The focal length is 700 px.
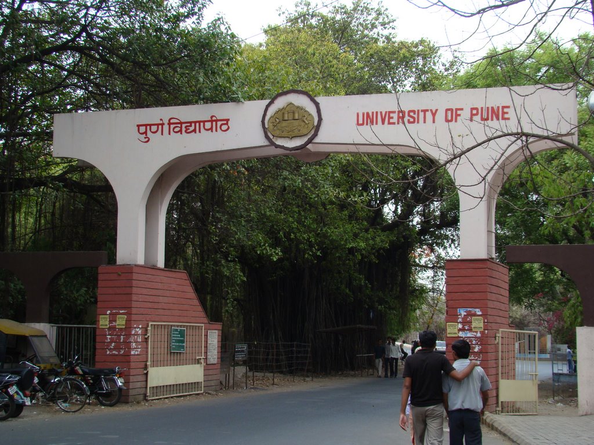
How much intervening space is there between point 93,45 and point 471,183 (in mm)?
8412

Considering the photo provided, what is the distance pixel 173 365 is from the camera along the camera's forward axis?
47.8 feet

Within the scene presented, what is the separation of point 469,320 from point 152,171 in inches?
264

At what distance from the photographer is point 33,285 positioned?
47.1 feet

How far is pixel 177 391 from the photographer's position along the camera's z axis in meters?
14.8

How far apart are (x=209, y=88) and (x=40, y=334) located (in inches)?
239

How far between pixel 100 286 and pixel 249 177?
6.05 m

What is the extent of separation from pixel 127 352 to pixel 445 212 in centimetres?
1665

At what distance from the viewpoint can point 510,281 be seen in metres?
22.7

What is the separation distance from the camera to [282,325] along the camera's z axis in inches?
1048

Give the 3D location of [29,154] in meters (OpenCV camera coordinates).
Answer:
(-6.22, -1.59, 16.34)

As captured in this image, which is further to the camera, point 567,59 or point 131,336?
point 567,59

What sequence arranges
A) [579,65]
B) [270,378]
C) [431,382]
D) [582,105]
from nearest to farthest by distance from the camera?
[431,382]
[579,65]
[582,105]
[270,378]

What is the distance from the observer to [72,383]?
12.6 meters

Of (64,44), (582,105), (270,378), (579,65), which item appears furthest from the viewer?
(270,378)

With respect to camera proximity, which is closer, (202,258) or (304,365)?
(202,258)

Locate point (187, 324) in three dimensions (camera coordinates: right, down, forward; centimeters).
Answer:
(-236, 220, 1518)

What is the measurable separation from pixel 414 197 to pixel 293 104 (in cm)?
1488

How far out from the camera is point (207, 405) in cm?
1375

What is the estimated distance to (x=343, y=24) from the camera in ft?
105

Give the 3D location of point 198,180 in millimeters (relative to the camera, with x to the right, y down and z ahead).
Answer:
(-2632, -1119, 18688)

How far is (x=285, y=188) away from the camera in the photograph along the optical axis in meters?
21.6

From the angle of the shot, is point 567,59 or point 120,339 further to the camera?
point 567,59
